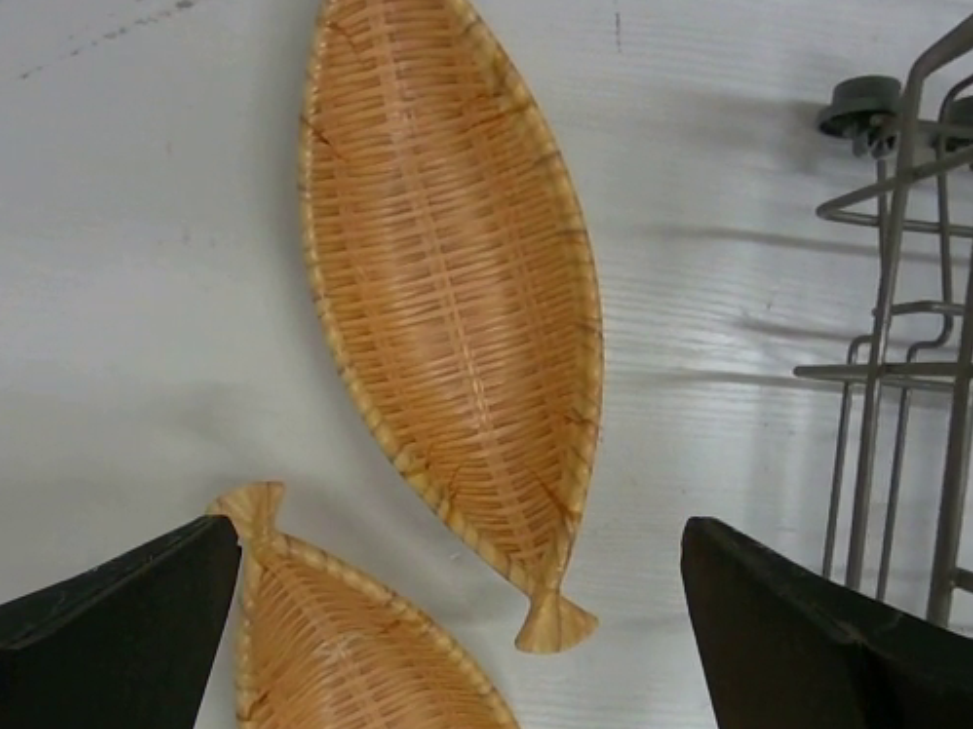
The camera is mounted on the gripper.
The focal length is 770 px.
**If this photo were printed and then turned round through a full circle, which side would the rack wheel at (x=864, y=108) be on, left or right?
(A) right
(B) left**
(A) right

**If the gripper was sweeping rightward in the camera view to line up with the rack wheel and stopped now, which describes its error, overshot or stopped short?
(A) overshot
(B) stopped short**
(B) stopped short

